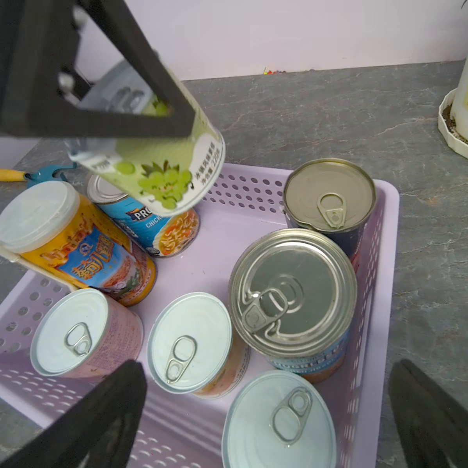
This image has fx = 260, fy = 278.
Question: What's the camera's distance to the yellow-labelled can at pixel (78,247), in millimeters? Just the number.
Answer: 235

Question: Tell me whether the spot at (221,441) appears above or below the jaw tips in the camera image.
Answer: below

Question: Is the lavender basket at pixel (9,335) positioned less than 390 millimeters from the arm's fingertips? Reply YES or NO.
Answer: YES

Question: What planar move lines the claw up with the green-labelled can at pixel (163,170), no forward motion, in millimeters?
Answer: 55 to the left, 51 up

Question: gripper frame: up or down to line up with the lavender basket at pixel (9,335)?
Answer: down

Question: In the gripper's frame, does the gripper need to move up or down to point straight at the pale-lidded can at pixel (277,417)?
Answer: down

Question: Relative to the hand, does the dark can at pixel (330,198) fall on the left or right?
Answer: right

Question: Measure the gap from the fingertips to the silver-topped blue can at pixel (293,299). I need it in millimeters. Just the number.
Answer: 80

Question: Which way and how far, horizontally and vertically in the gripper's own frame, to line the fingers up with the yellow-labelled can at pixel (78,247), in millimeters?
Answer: 168 to the left, 32 down

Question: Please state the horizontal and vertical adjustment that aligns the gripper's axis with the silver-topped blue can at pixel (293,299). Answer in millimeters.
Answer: 18 to the right, 29 down

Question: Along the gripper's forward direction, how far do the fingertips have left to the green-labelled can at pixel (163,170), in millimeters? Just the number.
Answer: 75

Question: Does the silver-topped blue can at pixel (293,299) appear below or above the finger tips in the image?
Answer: above

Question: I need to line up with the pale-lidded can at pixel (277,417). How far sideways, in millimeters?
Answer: 8 to the right

